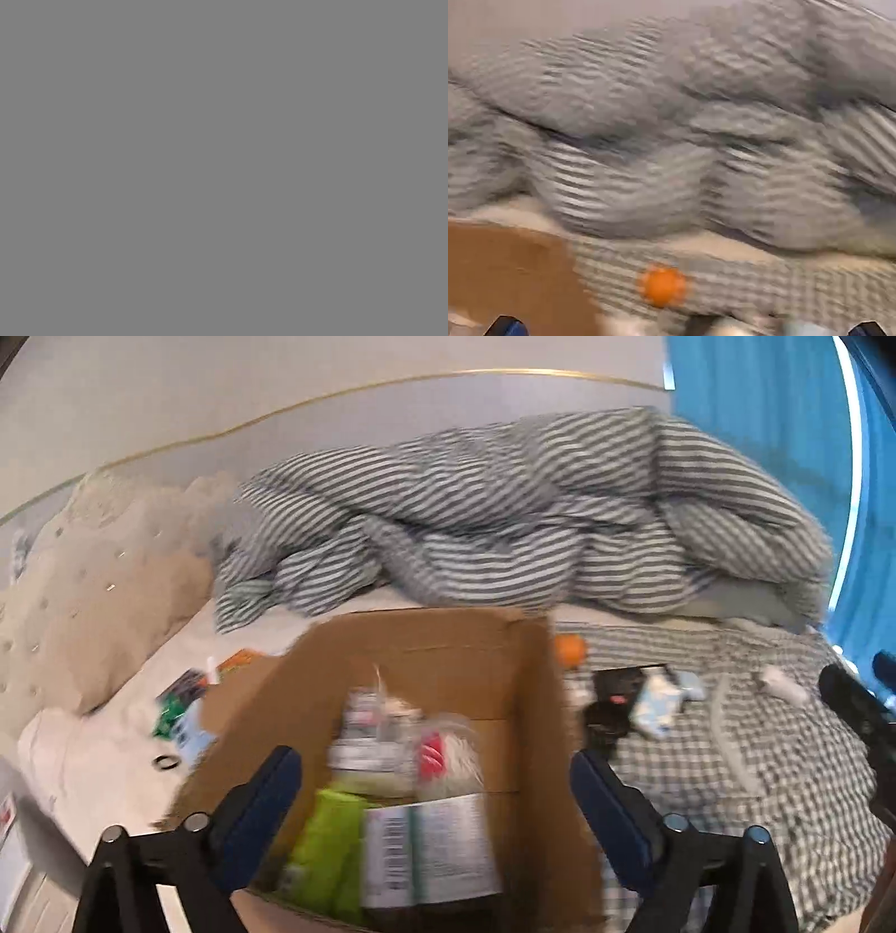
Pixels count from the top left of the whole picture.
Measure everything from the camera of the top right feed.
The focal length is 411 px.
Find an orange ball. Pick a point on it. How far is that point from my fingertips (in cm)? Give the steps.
Where the fingertips would meet: pixel (692, 320), depth: about 12.9 cm
Orange ball: pixel (663, 286), depth: about 49.6 cm
Ahead = object depth - fingertip depth = 49.6 - 12.9 = 36.7 cm
Right of the fingertips: about -3.3 cm
Down from the fingertips: about 6.1 cm
Distance = sqrt(ahead^2 + right^2 + down^2) = sqrt(36.7^2 + (-3.3)^2 + 6.1^2) = 37.3 cm
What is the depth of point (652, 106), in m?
0.598
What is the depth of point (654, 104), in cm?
59.6
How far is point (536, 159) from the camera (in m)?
0.687
